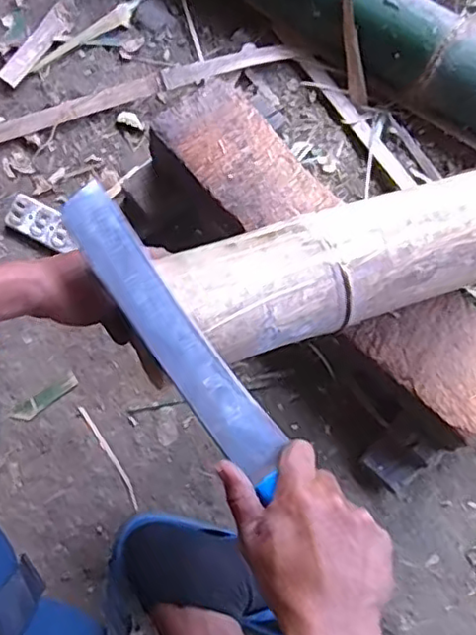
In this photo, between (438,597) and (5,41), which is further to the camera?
(5,41)

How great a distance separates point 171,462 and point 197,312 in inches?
11.00

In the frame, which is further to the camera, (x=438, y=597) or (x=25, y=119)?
(x=25, y=119)

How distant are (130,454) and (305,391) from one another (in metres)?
0.21

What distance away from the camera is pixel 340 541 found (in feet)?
1.37

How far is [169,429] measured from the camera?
0.70 meters

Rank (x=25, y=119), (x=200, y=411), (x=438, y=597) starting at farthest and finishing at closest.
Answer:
1. (x=25, y=119)
2. (x=438, y=597)
3. (x=200, y=411)

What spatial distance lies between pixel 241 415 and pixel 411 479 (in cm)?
30.3

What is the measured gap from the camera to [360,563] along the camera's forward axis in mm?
420

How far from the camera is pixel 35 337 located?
72.1 centimetres

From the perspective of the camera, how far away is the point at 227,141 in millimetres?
657

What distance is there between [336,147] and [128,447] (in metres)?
0.44

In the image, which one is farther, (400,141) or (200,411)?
(400,141)

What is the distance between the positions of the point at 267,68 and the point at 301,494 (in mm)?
584

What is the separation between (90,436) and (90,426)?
0.01 meters

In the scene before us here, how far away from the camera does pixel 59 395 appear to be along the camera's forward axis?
709 millimetres

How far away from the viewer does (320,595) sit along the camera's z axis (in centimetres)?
40.9

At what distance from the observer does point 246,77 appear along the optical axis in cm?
81.3

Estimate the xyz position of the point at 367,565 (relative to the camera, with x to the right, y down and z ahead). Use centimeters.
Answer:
(8.0, 15.7, 42.2)

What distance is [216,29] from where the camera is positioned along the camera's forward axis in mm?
847

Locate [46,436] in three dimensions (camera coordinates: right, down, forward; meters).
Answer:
(-0.217, 0.135, 0.696)

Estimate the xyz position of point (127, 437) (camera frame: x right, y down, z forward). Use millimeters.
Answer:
(-124, 134, 698)

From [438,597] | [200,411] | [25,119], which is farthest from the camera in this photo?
[25,119]
